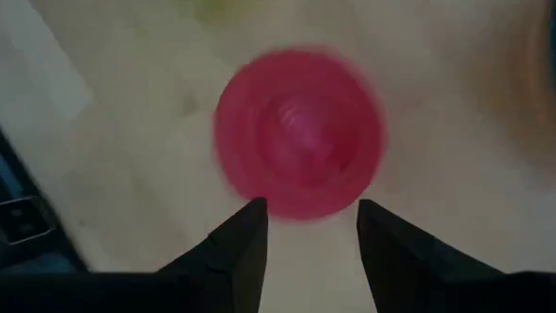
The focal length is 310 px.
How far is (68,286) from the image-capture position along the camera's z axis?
37 mm

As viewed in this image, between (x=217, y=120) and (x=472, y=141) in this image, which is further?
(x=217, y=120)

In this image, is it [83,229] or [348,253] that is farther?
[83,229]

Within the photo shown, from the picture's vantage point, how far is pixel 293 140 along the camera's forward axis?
250mm

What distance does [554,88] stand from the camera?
205 millimetres

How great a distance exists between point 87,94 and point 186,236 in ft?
0.554

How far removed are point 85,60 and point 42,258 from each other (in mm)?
198

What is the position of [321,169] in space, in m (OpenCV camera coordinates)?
(0.035, 0.010, 0.246)

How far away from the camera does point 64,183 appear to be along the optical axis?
313 millimetres

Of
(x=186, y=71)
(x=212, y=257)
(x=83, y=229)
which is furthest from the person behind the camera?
(x=83, y=229)

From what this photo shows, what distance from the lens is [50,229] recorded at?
29.5 centimetres

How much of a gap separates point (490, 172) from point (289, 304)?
0.193 m

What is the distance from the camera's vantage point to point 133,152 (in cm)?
29.0

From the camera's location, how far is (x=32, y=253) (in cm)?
28.7

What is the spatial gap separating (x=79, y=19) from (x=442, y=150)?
345 mm

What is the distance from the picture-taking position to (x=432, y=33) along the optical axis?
0.723 ft

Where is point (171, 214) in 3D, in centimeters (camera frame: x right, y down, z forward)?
(-9.9, 5.4, 28.5)

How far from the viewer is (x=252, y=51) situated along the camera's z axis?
25.4 centimetres

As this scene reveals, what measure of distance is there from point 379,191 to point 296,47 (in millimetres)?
132

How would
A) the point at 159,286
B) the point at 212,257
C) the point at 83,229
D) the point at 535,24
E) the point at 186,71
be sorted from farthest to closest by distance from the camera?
the point at 83,229, the point at 186,71, the point at 535,24, the point at 212,257, the point at 159,286

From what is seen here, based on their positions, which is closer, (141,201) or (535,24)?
(535,24)

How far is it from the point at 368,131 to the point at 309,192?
0.068m

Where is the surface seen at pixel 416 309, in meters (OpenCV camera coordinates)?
(0.030, 0.033, 0.065)
